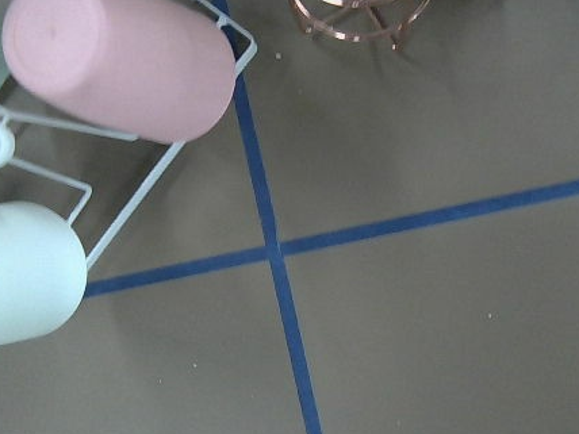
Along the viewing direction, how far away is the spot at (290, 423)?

I'd estimate 38.4 centimetres.

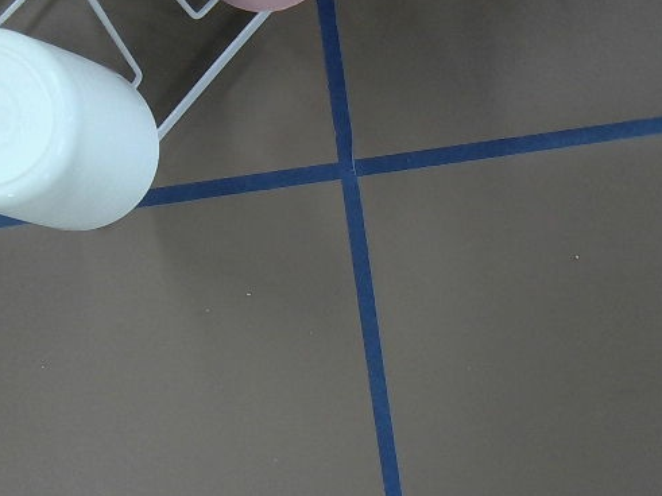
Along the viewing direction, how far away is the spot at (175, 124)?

I'd estimate 35.8 centimetres.

